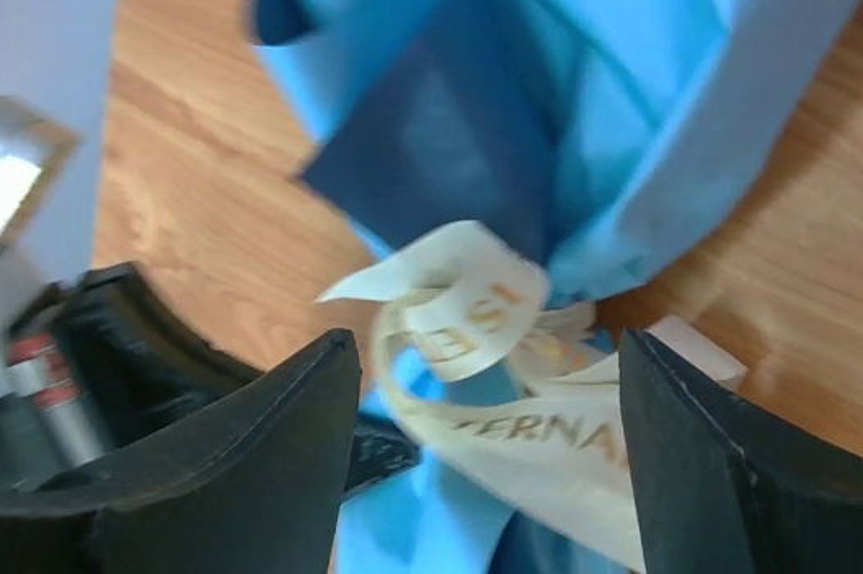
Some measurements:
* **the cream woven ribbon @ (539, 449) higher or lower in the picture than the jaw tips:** Lower
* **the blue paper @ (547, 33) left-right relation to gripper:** Right
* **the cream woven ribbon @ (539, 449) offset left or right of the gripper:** Right: 18 mm
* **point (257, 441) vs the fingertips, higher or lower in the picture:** Lower
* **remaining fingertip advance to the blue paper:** 91 mm
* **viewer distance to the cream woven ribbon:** 174 mm
